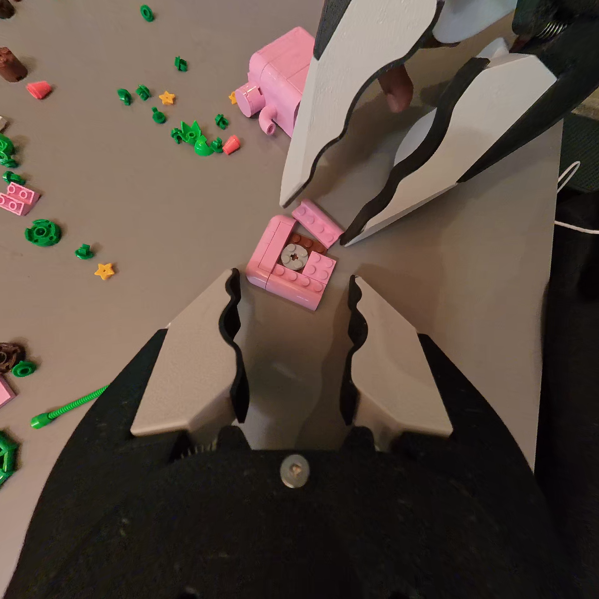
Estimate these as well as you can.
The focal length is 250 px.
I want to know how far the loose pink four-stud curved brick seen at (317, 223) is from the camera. About 155 mm.
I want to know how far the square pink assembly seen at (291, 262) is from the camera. About 149 mm.
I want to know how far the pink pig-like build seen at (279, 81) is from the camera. About 151 mm.
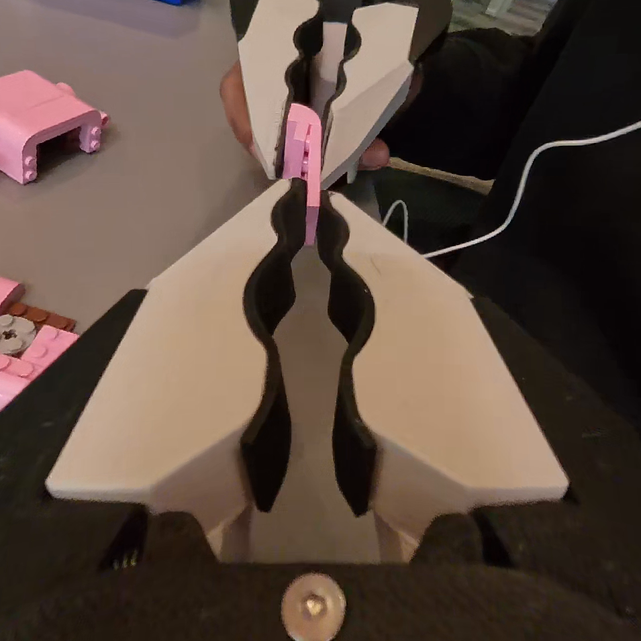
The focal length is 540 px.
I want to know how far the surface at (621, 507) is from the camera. About 67 mm.
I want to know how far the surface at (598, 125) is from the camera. About 233 mm.
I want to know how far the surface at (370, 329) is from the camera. About 94 mm.
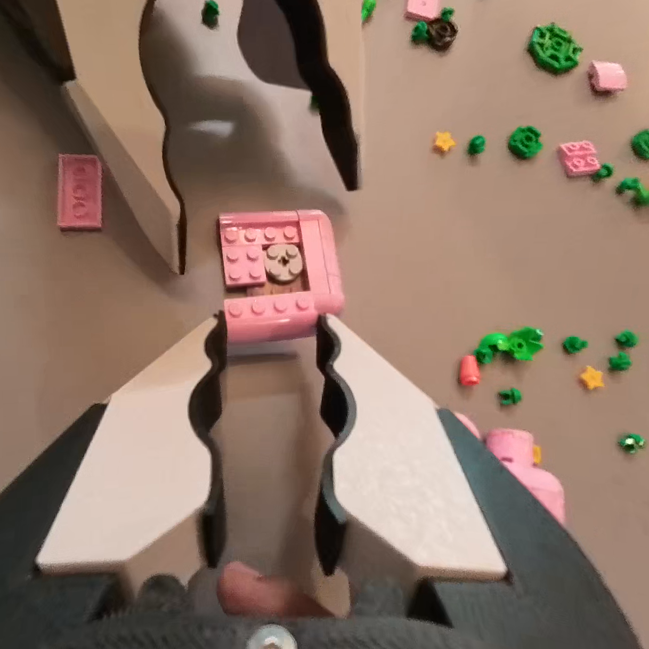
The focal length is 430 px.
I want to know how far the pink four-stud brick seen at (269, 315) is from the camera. About 149 mm.
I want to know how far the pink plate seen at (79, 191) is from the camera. About 166 mm.
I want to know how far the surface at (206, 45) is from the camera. About 205 mm.
